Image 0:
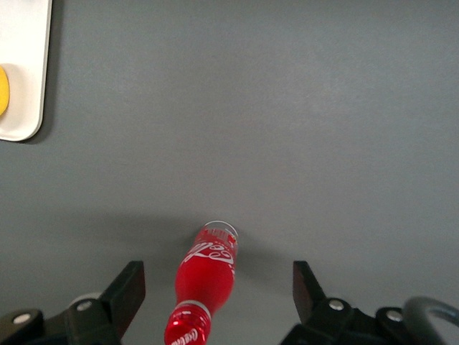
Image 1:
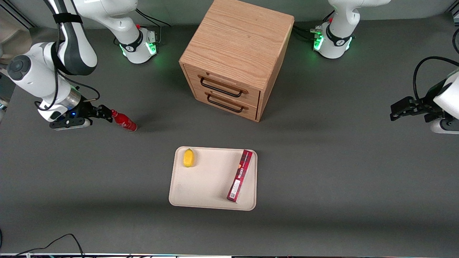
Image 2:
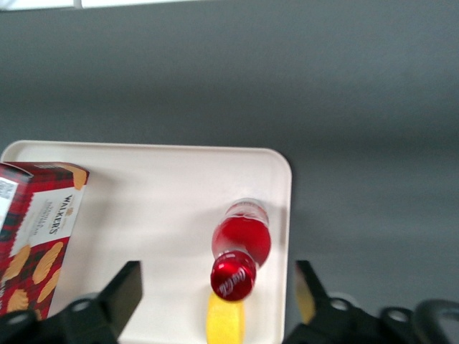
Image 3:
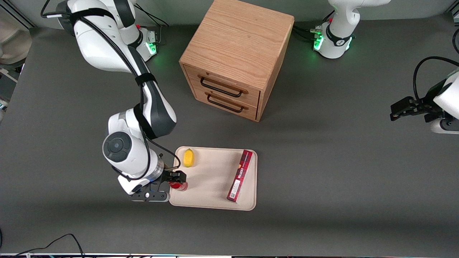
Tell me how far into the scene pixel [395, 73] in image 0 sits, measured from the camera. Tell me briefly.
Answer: About 32.3 cm.
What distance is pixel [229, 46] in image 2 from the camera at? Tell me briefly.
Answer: Depth: 34.5 cm.
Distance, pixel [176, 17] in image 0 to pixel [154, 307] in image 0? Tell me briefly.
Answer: I get 36.5 cm.
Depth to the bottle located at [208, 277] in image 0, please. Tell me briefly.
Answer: Close to 20.5 cm.
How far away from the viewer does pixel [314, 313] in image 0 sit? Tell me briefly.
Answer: 9.3 cm, roughly.
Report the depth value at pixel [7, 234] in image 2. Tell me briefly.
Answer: 26.2 cm from the camera.
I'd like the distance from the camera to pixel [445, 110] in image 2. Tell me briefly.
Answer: I'd say 32.8 cm.
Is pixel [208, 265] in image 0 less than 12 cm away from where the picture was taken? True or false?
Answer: False
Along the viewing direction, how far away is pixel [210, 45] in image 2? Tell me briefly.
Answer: About 34.7 cm.
